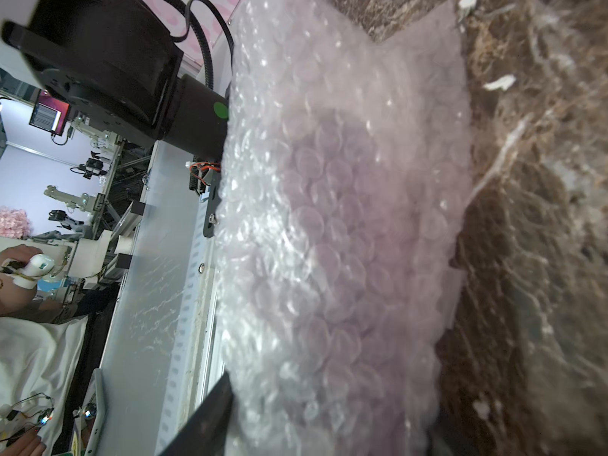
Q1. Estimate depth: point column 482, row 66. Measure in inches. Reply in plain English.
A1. The depth of point column 482, row 66 is 4.0 inches.

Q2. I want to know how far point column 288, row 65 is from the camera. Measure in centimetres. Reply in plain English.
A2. Measured from the camera, point column 288, row 65 is 7.4 centimetres away.

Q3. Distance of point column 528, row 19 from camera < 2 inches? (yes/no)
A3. no

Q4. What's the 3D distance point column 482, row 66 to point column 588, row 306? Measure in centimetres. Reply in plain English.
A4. The direct distance between point column 482, row 66 and point column 588, row 306 works out to 9.1 centimetres.

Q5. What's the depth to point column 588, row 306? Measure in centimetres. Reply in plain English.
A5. Measured from the camera, point column 588, row 306 is 6.5 centimetres away.

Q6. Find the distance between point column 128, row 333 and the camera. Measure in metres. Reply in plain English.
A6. Point column 128, row 333 is at a depth of 0.453 metres.

